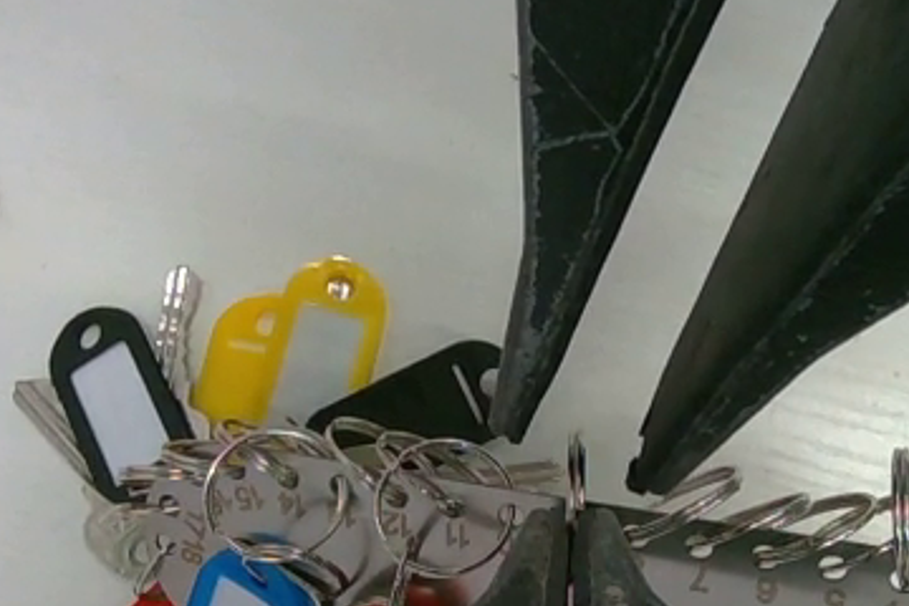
If the black tag seen at (124, 412) were pushed to the right in the image, would it end up nearer the photo's centre? Answer: Yes.
From the wrist camera's view, which side of the black tag seen at (124, 412) faces toward the gripper: right or left? Answer: Right.
